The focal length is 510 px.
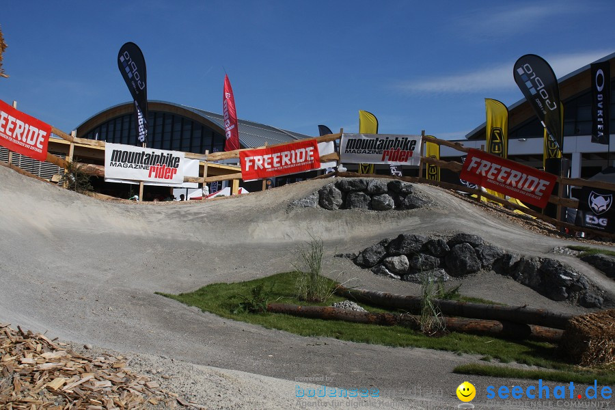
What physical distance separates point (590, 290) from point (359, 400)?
8.49 m

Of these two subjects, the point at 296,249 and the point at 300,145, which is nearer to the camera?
the point at 296,249

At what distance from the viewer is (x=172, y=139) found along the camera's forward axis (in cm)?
4969

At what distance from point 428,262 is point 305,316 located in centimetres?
489

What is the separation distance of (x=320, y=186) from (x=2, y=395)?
15.3m

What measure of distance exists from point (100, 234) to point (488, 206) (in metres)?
12.9

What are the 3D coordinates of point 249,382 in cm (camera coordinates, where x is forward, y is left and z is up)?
(557, 63, -195)

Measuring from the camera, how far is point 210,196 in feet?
74.4

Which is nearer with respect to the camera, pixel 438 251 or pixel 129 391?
pixel 129 391

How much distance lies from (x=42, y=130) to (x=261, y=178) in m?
7.88

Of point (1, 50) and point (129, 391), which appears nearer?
point (129, 391)

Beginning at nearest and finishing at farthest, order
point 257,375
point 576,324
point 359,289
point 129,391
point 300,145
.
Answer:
point 129,391, point 257,375, point 576,324, point 359,289, point 300,145

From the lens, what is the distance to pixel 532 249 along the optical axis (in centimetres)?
1388

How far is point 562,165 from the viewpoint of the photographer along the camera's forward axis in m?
17.0

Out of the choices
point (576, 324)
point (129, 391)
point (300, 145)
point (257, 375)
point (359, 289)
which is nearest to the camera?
point (129, 391)

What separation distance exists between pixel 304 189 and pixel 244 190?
5511mm

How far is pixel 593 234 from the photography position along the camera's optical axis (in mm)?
15836

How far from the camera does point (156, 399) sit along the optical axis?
4.46 meters

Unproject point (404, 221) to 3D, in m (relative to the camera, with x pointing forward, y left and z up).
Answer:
(16.78, -3.20, -0.53)

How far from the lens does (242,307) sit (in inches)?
417

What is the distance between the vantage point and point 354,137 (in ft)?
66.2

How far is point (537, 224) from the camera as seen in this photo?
1684cm

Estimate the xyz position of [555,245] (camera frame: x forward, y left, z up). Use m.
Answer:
(14.03, -6.88, -1.13)
